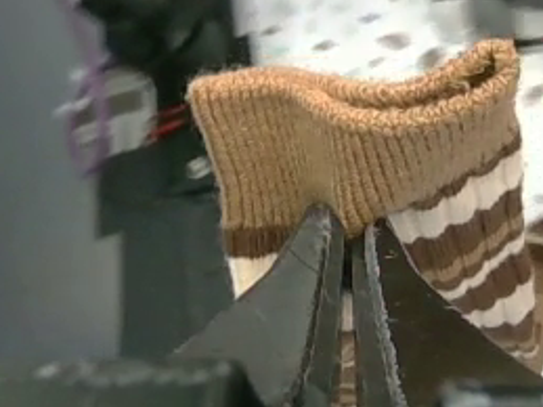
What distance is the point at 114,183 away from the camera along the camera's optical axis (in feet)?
1.998

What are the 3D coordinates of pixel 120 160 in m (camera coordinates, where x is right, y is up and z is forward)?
(-0.109, 0.032, 0.616)

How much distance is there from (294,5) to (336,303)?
0.568 metres

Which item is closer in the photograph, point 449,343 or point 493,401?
point 493,401

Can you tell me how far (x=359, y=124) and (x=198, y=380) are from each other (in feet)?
0.297

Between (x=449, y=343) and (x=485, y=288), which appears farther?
(x=485, y=288)

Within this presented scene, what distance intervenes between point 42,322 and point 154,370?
22.25 inches

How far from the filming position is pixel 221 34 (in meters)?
0.600

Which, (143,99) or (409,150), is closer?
(409,150)

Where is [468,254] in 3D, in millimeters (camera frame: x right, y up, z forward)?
(36, -9, 148)

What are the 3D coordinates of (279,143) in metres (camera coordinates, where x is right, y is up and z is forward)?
(0.002, 0.010, 0.140)

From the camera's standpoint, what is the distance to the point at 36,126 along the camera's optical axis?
66.0 cm

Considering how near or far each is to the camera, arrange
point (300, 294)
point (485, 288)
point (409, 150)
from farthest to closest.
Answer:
point (485, 288) > point (409, 150) > point (300, 294)

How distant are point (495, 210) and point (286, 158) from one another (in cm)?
3.9

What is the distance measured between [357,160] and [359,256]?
1.8 cm

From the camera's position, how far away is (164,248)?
571 millimetres

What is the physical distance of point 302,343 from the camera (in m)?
0.087

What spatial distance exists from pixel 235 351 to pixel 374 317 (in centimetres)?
1.8

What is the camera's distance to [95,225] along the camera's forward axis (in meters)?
0.599

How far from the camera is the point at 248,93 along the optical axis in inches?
5.36

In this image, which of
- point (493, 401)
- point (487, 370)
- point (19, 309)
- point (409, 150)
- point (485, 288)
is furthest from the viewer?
point (19, 309)

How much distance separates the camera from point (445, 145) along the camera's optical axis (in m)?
0.128

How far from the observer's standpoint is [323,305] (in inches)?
3.91
